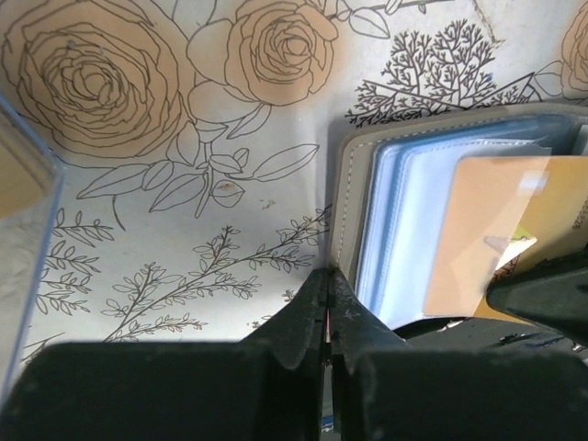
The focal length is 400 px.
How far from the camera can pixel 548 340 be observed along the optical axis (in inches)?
9.80

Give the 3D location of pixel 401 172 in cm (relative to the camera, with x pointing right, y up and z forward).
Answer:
(3.3, 1.5, 11.9)

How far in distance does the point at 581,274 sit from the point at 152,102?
0.144m

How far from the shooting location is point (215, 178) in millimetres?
112

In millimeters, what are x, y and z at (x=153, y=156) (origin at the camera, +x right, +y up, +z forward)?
(-35, 16, 104)

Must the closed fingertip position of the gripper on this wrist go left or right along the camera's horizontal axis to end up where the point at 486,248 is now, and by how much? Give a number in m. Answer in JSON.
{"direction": "right", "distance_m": 0.061}

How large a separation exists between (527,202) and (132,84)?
12.6 centimetres

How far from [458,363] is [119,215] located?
0.102 m

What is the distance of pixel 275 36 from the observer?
92 mm

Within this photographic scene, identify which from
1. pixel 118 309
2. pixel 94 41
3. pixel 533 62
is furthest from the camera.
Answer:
pixel 118 309

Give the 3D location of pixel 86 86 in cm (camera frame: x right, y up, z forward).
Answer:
(-4.5, 2.9, 9.0)

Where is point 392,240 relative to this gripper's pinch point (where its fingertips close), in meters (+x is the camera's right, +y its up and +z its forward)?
(0.023, 0.013, -0.012)

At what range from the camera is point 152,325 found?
143 millimetres

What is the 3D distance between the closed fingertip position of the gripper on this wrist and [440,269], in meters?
0.046

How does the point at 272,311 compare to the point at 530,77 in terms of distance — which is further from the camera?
the point at 272,311

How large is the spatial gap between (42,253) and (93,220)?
0.69 inches

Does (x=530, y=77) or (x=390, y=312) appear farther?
(x=390, y=312)

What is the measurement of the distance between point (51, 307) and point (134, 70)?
80 millimetres

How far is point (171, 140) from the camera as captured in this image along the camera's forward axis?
0.336 ft

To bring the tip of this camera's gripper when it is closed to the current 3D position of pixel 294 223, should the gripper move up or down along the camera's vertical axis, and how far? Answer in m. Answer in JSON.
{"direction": "up", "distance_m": 0.019}

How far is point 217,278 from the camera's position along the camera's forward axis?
13.7 centimetres

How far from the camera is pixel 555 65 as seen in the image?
0.116 meters

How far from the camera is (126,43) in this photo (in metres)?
0.087

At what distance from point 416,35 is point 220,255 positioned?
0.286ft

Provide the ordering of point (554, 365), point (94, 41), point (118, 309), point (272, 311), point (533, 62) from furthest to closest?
point (272, 311)
point (118, 309)
point (533, 62)
point (94, 41)
point (554, 365)

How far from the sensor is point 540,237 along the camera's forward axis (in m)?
0.138

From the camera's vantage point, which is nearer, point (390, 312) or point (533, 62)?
point (533, 62)
